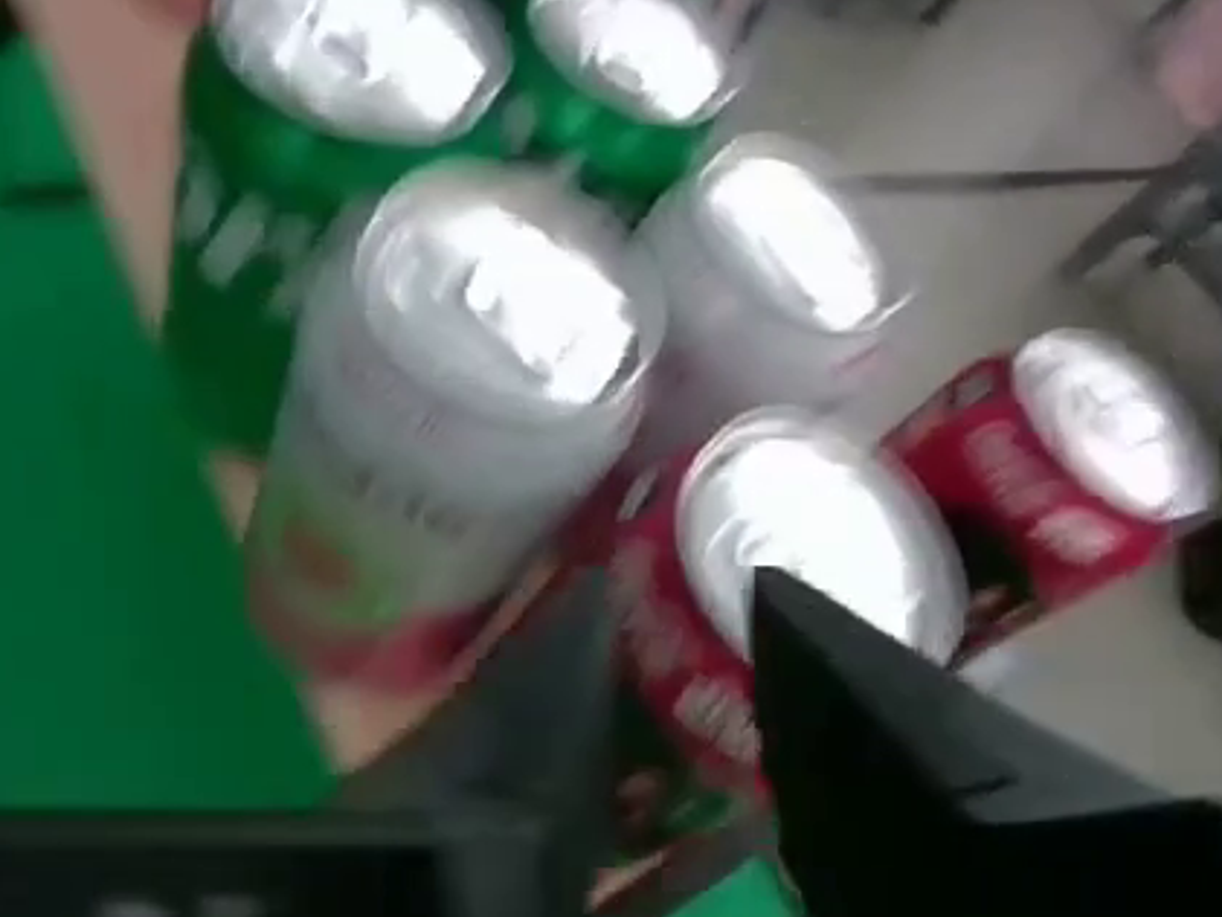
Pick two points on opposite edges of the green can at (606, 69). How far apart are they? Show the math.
Physical size: about 5.0 cm
Endpoints: (522, 16), (706, 132)
Size in the image = sqrt((706 - 522)^2 + (132 - 16)^2) = 218 px
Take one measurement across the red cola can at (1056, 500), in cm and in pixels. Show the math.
Physical size: about 6.0 cm
Endpoints: (983, 362), (1102, 585)
Size in the image = sqrt((1102 - 983)^2 + (585 - 362)^2) = 253 px
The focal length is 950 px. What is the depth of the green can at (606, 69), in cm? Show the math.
Distance = focal length * physical size / size in the image = 950 * 5.0 / 218 = 21.8 cm
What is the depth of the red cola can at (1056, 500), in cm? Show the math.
Distance = focal length * physical size / size in the image = 950 * 6.0 / 253 = 22.5 cm
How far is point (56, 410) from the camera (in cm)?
39.9
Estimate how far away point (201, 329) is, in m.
0.216
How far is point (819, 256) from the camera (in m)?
0.214
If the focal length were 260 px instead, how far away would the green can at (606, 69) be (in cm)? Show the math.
Distance = focal length * physical size / size in the image = 260 * 5.0 / 218 = 6.0 cm
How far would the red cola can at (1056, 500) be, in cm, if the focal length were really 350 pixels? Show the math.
Distance = focal length * physical size / size in the image = 350 * 6.0 / 253 = 8.3 cm
